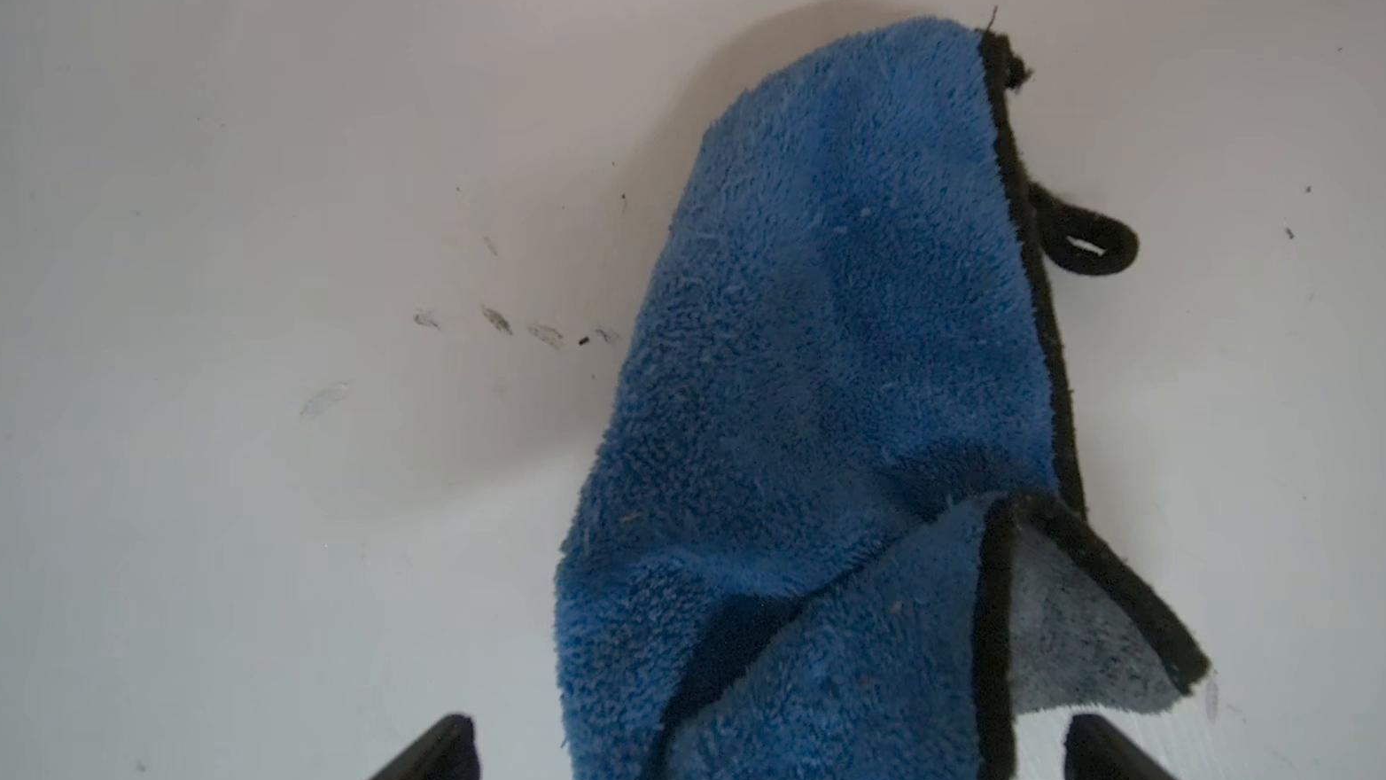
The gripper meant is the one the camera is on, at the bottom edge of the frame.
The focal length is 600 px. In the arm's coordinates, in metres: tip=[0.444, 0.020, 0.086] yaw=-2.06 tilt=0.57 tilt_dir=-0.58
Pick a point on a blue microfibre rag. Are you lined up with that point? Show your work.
Blue microfibre rag: pixel (838, 575)
Spot straight below the gripper: (762, 699)
Error right in the image: about 0.017 m
Error up in the image: about 0.021 m
Image right, in the arm's axes = (cos(yaw), sin(yaw)) = (cos(-2.06), sin(-2.06)) = (-0.470, -0.883)
Image up, in the arm's axes = (-sin(yaw), cos(yaw)) = (0.883, -0.470)
Move = error right * image right + error up * image up = 0.017 * (-0.470, -0.883) + 0.021 * (0.883, -0.470) = (0.011, -0.025) m
Target = tip + move = (0.444, 0.020) + (0.011, -0.025) = (0.455, -0.005) m
Length of the move = sqrt(0.011^2 + (-0.025)^2) = 0.027 m
Lined up (within 0.02 m)? 0.027 >= 0.02, so no
